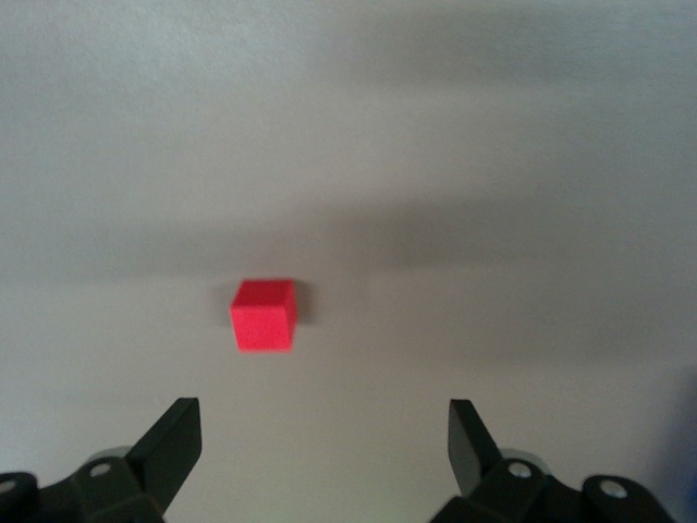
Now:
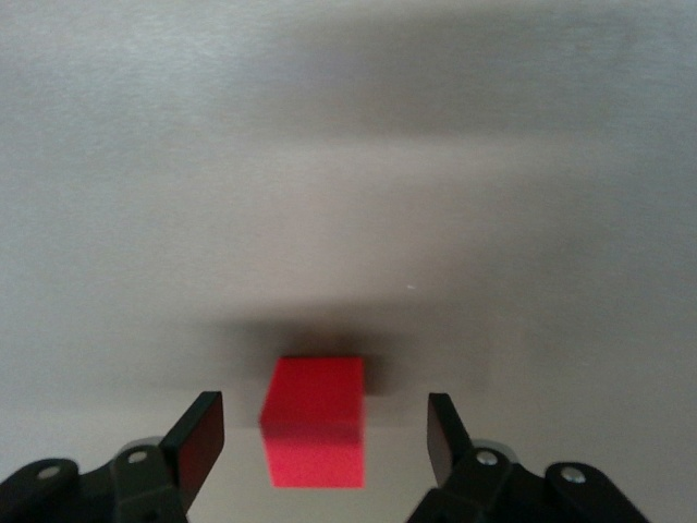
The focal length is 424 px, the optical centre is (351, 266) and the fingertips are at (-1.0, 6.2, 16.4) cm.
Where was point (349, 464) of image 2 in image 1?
[282, 336]
